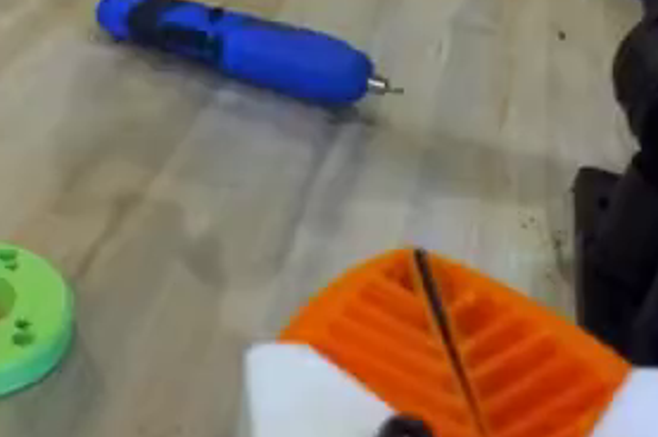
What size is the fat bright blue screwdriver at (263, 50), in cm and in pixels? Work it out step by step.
Actual size ≈ 21.7 cm
Edge pixels: (102, 0), (388, 90)
Size in pixels = √((388 − 102)² + (90 − 0)²) = 300 px
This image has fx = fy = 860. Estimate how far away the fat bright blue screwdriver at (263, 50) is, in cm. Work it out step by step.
Depth = focal length × actual size ÷ size in pixels = 860 × 21.7 ÷ 300 = 62.2 cm
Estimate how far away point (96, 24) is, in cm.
67.1
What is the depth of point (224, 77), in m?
0.626
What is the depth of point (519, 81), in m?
0.676
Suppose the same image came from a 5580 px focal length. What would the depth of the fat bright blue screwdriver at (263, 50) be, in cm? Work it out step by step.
Depth = focal length × actual size ÷ size in pixels = 5580 × 21.7 ÷ 300 = 403.6 cm
